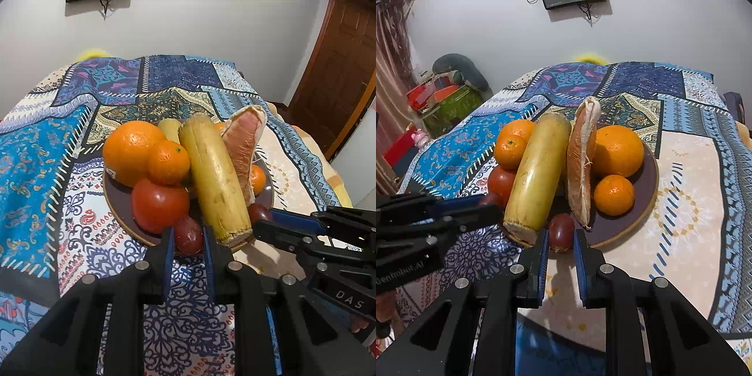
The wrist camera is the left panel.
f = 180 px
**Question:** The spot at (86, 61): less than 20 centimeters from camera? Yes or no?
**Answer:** No

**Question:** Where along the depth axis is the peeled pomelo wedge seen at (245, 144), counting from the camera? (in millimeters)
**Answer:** 147 millimeters

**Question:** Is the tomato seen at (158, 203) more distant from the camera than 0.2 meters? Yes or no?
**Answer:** No

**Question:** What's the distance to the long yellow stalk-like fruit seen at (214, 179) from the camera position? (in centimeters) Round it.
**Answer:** 13 centimeters

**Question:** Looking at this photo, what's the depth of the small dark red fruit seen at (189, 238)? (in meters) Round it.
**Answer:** 0.12 meters

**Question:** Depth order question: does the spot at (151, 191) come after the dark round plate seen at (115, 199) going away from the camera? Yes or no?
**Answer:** No

